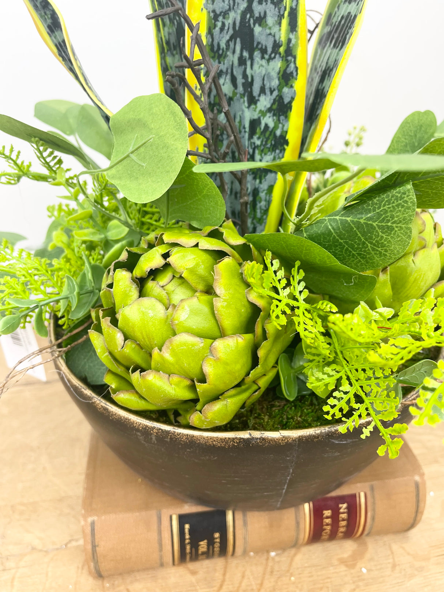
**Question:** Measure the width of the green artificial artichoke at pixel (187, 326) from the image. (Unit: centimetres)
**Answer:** 11.7 centimetres

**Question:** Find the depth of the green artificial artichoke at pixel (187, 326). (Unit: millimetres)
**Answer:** 362 millimetres

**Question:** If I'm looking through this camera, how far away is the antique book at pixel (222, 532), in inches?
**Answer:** 19.2 inches

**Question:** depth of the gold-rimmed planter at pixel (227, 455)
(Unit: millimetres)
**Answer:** 385 millimetres

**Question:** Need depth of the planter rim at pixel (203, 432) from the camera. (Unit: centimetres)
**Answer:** 37.6 centimetres

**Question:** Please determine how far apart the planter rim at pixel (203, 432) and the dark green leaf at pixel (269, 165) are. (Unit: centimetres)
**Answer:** 16.0 centimetres

